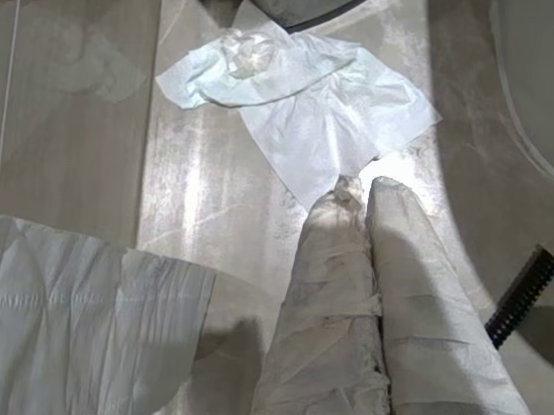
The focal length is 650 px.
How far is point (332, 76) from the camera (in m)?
0.64
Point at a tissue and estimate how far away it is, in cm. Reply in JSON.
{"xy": [334, 110], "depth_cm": 64.4}
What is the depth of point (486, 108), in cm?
65.9
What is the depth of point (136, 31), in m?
0.60
